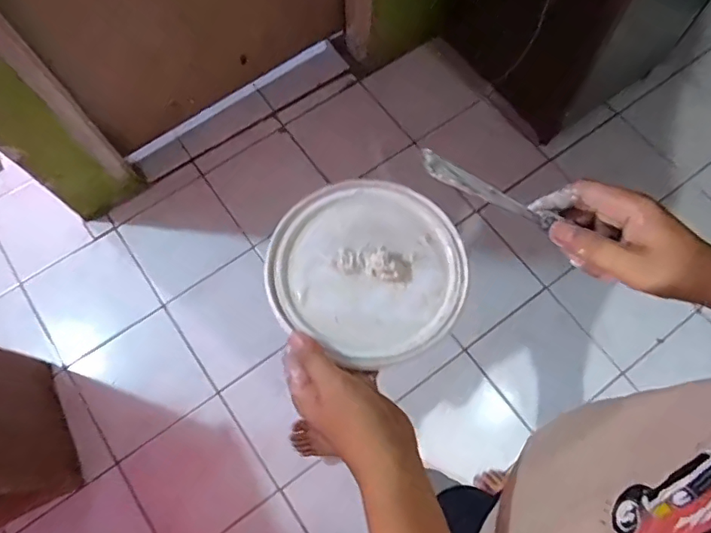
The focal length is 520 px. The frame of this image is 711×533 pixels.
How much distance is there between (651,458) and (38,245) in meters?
1.71

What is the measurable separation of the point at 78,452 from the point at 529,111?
186.8cm

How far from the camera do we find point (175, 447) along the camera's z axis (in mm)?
1348

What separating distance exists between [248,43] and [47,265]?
3.012 ft

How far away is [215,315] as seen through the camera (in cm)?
149.8

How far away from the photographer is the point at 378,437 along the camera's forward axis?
0.37 meters

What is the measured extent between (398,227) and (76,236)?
55.49 inches

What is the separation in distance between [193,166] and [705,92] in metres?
1.71

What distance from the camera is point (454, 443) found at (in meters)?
1.32

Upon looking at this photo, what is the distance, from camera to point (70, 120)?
1299 millimetres

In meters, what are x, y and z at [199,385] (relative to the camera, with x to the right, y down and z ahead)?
(-0.418, 0.320, 1.398)

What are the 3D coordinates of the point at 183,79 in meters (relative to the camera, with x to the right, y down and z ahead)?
(-0.534, -0.581, 1.630)

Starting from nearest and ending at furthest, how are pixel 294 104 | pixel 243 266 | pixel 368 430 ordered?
pixel 368 430
pixel 243 266
pixel 294 104

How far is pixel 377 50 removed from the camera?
1.80 m

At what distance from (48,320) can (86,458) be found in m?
0.44

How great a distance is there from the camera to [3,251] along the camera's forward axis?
1.59 metres

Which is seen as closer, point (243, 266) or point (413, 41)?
point (243, 266)

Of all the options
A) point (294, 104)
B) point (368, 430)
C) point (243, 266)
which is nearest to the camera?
point (368, 430)

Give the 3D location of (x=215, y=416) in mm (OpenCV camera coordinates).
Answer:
(-369, 398, 1371)

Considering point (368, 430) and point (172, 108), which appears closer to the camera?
point (368, 430)

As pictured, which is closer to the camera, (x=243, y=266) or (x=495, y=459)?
(x=495, y=459)

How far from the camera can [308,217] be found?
0.48 metres

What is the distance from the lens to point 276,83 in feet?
5.76
